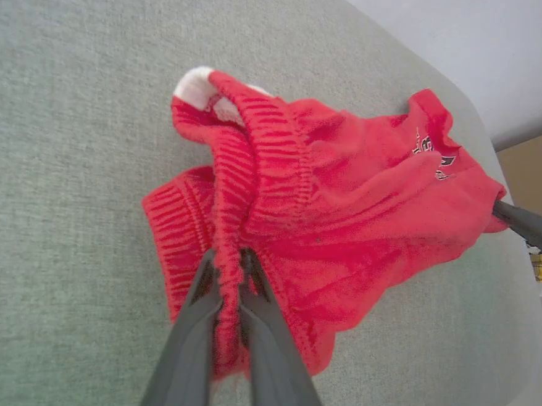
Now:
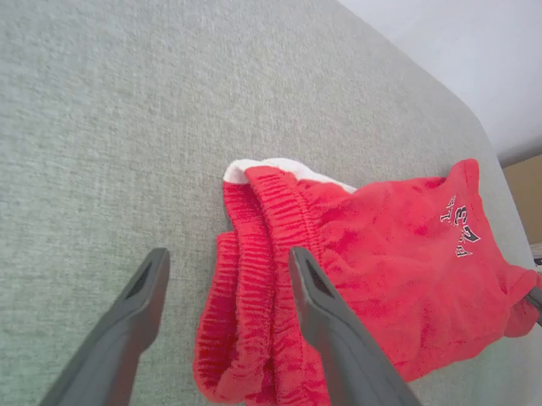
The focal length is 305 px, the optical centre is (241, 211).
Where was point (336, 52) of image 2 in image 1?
[328, 53]
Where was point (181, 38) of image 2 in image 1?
[161, 55]
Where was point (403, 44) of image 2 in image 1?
[398, 29]
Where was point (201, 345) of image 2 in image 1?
moved
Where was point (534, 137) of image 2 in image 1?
[530, 120]
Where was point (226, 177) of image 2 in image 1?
moved
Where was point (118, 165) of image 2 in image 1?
[96, 208]
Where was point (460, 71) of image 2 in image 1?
[457, 55]
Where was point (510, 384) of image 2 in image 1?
[503, 380]
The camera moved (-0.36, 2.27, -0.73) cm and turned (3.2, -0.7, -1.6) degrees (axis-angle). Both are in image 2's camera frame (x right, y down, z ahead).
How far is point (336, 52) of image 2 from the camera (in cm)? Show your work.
In image 1: (328, 53)
Lens distortion: small
With the camera's turn undone = (328, 53) rotated by (-3.2, 0.7, 1.6) degrees = (334, 76)
Disparity in y = 76 - 52 = 24 px
Pixels from centre = 76 - 211 = -135 px
Depth = (focal length * move down - pixels from centre * move ahead) / disparity = (305 * 2.27 - (-135) * (-0.73)) / 24 = (692.35 - 98.55) / 24 = 593.8 / 24 = 24.7 cm
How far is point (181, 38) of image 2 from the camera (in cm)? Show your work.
In image 1: (161, 55)
Lens distortion: small
With the camera's turn undone = (161, 55) rotated by (-3.2, 0.7, 1.6) degrees = (171, 74)
Disparity in y = 74 - 38 = 36 px
Pixels from centre = 74 - 211 = -137 px
Depth = (focal length * move down - pixels from centre * move ahead) / disparity = (305 * 2.27 - (-137) * (-0.73)) / 36 = (692.35 - 100.01) / 36 = 592.34 / 36 = 16.5 cm
